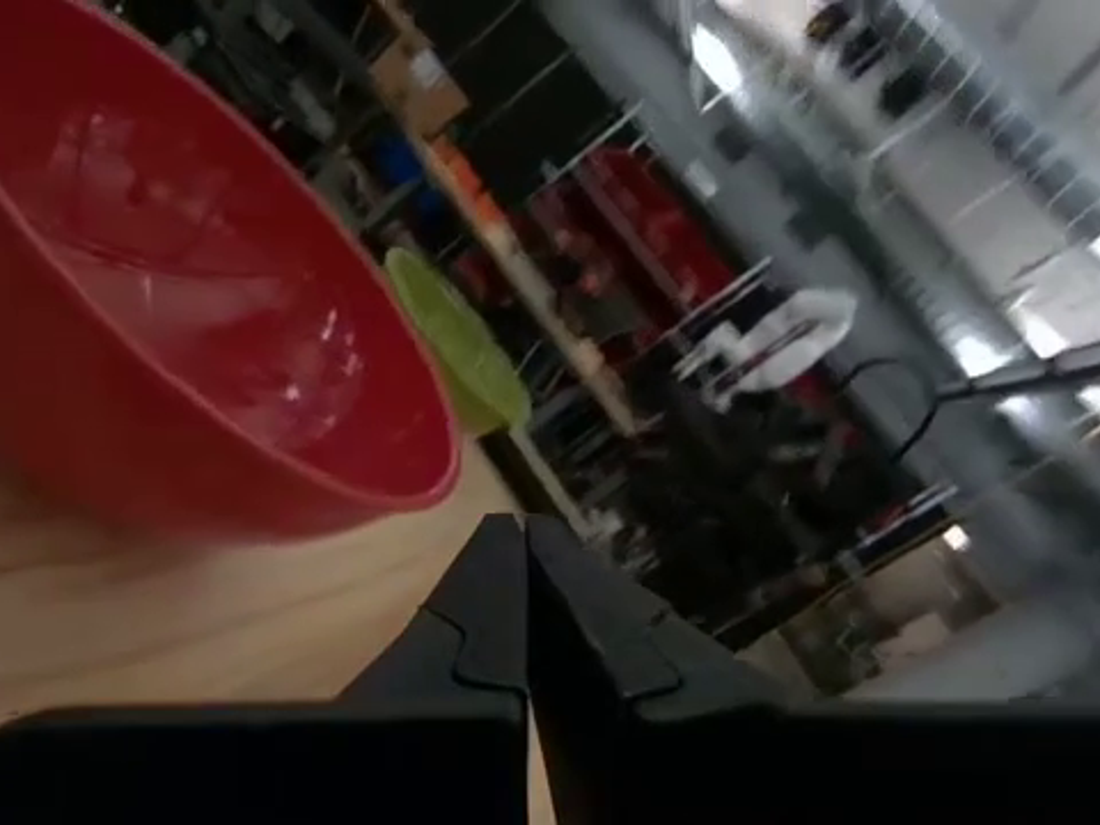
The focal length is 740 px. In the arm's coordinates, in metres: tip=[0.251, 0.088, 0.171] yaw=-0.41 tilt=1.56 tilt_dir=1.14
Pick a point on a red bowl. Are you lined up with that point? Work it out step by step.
Red bowl: pixel (262, 390)
Spot straight below the gripper: below the picture
Offset right in the picture ≈ -0.020 m
Offset up in the picture ≈ 0.251 m
Picture right, in the arm's axes = (cos(yaw), sin(yaw)) = (cos(-0.41), sin(-0.41)) = (0.917, -0.399)
Picture up, in the arm's axes = (-sin(yaw), cos(yaw)) = (0.399, 0.917)
Move = offset right × picture right + offset up × picture up = -0.020 × (0.917, -0.399) + 0.251 × (0.399, 0.917) = (0.082, 0.238) m
New position = tip + move = (0.251, 0.088) + (0.082, 0.238) = (0.333, 0.326) m
Distance to move = √(0.082² + 0.238²) = 0.252 m
Lined up (within 0.02 m)? 0.252 ≥ 0.02, so no
